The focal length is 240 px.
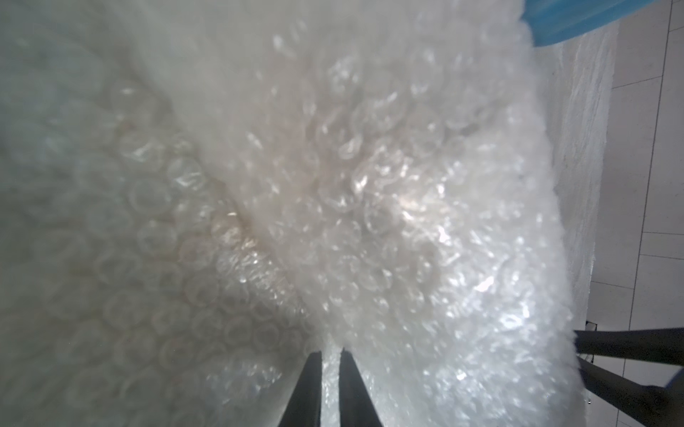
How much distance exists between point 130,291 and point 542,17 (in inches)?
9.77

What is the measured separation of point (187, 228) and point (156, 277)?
0.01 meters

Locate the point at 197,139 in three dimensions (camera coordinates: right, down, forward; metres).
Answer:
(-0.038, -0.020, 0.065)

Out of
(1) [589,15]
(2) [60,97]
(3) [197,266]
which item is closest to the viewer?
(2) [60,97]

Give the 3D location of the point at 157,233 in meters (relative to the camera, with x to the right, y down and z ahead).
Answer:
(-0.047, 0.004, 0.063)

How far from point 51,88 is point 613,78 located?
2.191 feet

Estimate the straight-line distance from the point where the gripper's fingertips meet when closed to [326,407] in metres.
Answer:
0.02

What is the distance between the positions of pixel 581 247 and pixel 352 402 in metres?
0.50

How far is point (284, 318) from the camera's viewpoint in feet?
0.29

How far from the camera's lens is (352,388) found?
0.07 meters

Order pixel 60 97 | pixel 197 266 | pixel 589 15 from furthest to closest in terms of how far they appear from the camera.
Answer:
pixel 589 15 > pixel 197 266 > pixel 60 97

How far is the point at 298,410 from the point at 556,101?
1.035ft

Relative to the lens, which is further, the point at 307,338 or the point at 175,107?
the point at 307,338

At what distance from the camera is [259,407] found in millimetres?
83

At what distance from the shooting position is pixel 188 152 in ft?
0.21

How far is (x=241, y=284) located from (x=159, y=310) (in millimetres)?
22

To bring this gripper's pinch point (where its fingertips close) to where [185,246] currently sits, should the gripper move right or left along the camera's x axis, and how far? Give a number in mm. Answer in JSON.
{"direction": "left", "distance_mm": 42}

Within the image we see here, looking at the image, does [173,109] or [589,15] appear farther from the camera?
[589,15]

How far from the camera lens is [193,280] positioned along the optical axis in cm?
7.0

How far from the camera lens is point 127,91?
0.183ft

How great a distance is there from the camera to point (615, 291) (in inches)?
18.01

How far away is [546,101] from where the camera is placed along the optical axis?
21.3cm

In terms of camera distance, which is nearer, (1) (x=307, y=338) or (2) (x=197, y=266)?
(2) (x=197, y=266)

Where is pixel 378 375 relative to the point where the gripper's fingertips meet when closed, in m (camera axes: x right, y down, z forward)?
(0.020, 0.019, 0.017)

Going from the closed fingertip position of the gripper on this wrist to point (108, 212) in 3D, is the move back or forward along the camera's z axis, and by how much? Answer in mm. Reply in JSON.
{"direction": "back", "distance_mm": 39}

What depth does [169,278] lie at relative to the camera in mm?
66

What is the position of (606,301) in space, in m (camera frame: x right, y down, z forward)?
(0.533, 0.151, 0.467)
